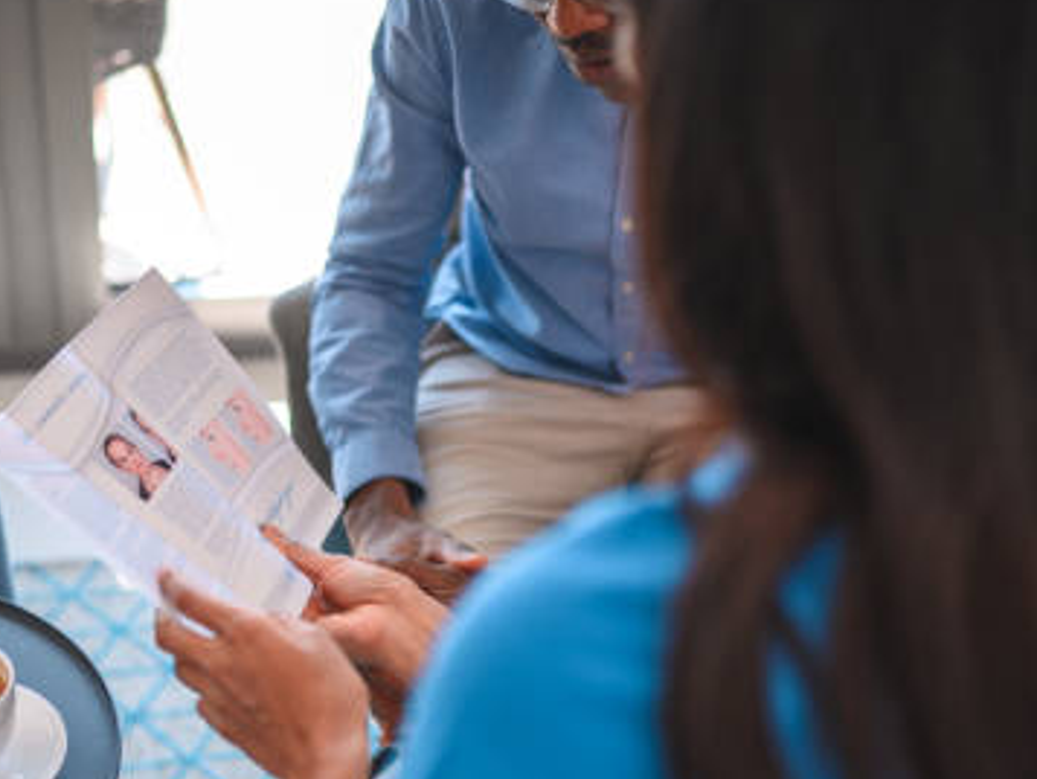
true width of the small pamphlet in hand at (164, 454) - 14.8 cm
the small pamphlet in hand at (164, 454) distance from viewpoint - 114.8 cm
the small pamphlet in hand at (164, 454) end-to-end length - 22.1 cm
